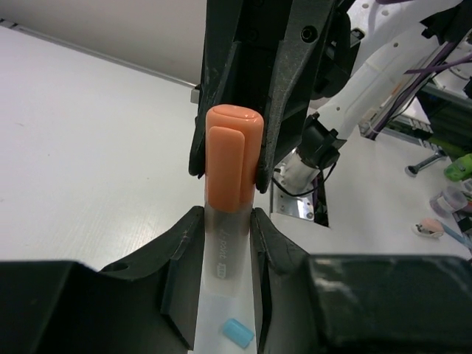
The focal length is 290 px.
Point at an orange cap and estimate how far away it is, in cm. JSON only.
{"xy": [234, 127], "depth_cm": 11.0}
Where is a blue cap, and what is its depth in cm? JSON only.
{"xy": [240, 335], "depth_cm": 40.0}
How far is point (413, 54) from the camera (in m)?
0.411
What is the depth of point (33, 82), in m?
0.581
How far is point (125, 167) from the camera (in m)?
0.525
